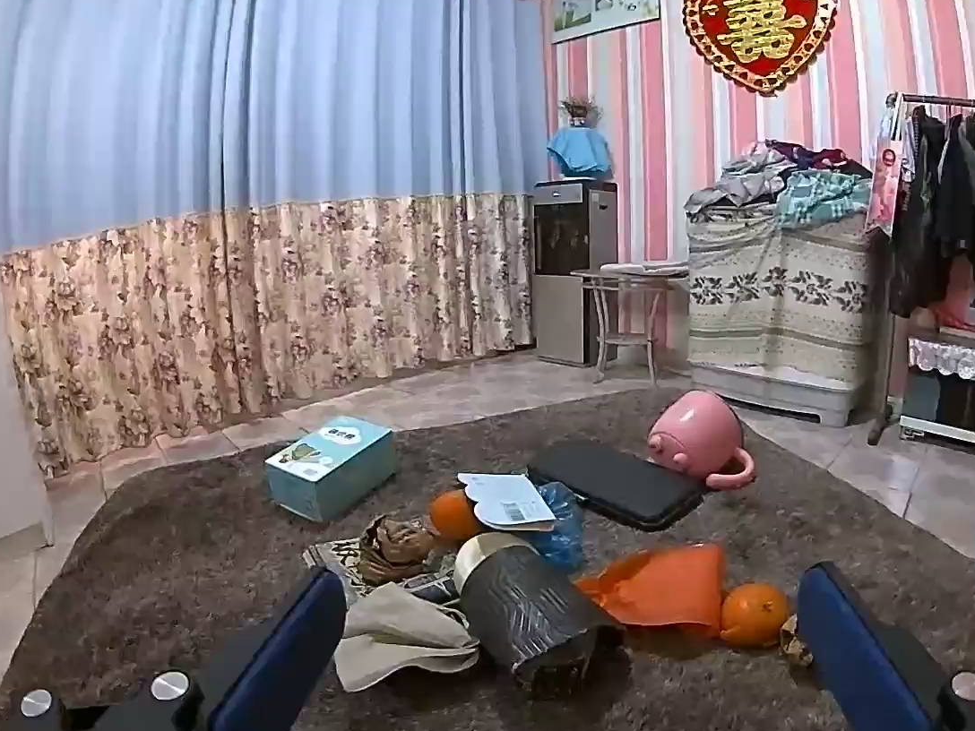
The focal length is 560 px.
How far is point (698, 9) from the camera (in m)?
2.30
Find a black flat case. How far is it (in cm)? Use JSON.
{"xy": [614, 482], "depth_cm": 48.7}
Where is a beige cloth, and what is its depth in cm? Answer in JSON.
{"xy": [399, 634], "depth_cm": 28.7}
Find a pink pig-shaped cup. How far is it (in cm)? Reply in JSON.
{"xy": [699, 437], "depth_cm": 49.3}
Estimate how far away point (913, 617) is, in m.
0.30
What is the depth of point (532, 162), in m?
3.08
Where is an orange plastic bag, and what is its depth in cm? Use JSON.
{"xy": [663, 585], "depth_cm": 33.3}
